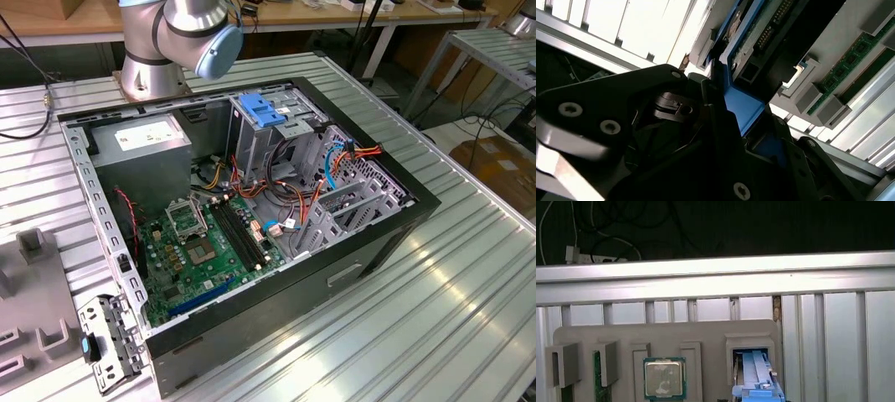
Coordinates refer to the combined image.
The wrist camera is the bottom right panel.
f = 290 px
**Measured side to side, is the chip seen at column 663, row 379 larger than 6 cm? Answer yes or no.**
No.

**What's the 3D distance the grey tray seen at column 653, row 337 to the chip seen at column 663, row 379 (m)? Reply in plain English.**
The distance separating the grey tray seen at column 653, row 337 and the chip seen at column 663, row 379 is roughly 0.038 m.

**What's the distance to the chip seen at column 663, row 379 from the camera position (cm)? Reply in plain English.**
Seen from the camera, the chip seen at column 663, row 379 lies at a depth of 25.3 cm.

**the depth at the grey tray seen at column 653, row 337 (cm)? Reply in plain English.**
The z-distance from the camera to the grey tray seen at column 653, row 337 is 26.3 cm.

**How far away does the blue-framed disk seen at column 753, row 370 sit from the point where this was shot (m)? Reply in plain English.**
The estimated depth of the blue-framed disk seen at column 753, row 370 from the camera is 0.184 m.

